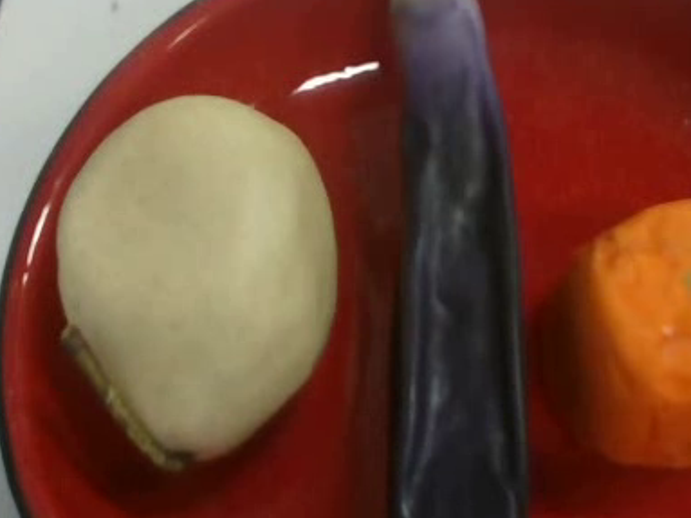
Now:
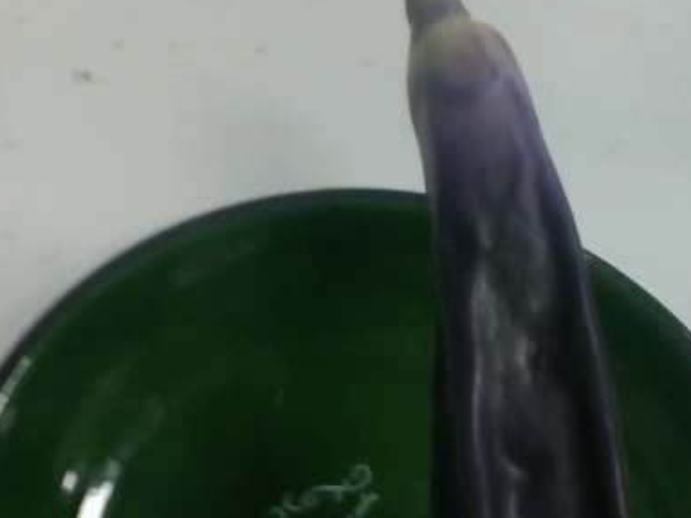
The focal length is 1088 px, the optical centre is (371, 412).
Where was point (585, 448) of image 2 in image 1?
moved
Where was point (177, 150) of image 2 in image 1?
out of view
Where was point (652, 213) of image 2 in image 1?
out of view
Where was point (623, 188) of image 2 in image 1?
out of view
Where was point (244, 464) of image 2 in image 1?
out of view
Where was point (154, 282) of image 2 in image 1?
out of view
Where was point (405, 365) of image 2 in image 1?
out of view
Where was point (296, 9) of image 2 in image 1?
out of view
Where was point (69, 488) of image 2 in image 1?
out of view
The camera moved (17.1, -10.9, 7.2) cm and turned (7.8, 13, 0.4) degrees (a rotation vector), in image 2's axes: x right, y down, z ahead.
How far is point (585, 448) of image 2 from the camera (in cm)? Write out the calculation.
Same point in image 1: it moved, so can't triangulate
Depth by eye: about 16.6 cm
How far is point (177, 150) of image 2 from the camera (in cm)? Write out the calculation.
Same point in image 1: out of view, so can't triangulate
Depth by eye: about 36.5 cm
